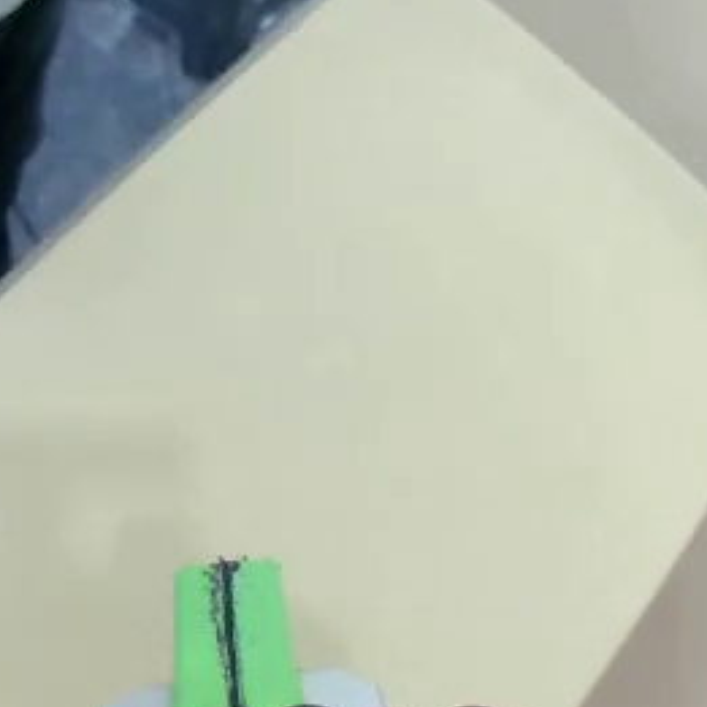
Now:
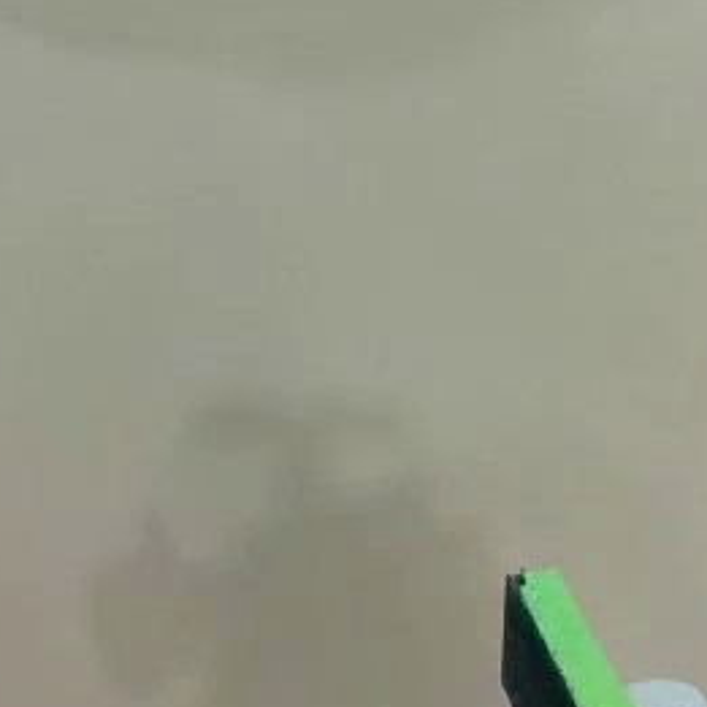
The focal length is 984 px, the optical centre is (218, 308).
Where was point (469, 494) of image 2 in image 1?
out of view
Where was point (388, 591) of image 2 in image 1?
out of view
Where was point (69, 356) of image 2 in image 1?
out of view
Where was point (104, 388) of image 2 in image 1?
out of view
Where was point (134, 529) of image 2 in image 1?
out of view
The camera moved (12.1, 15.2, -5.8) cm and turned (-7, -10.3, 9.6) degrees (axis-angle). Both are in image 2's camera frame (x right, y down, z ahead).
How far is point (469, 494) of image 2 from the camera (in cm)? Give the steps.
Match in image 1: out of view, so can't triangulate
Depth ≈ 40.5 cm
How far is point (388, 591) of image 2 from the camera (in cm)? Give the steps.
Match in image 1: out of view, so can't triangulate
Depth ≈ 40.1 cm
